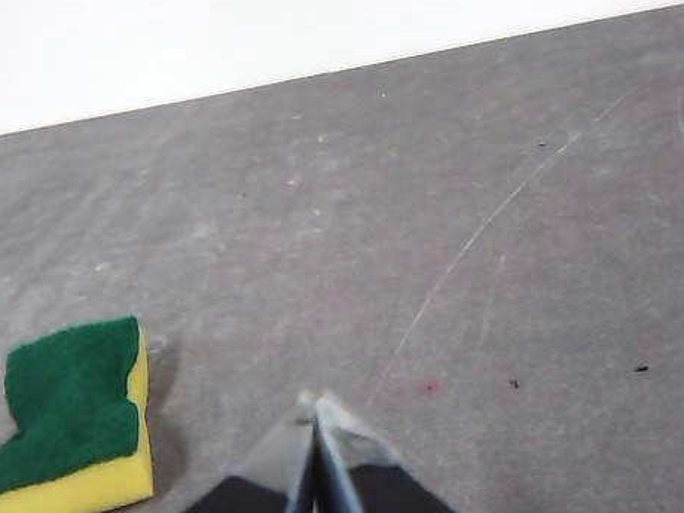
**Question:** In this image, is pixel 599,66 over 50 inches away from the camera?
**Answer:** Nope.

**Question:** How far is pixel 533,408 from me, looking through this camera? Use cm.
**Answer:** 28.1 centimeters.

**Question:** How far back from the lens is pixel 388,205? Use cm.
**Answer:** 45.7 centimeters.

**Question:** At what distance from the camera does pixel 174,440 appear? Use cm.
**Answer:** 30.4 centimeters.

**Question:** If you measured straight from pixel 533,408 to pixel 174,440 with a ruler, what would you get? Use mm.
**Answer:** 160 millimeters.

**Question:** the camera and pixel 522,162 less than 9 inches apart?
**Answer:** Nope.

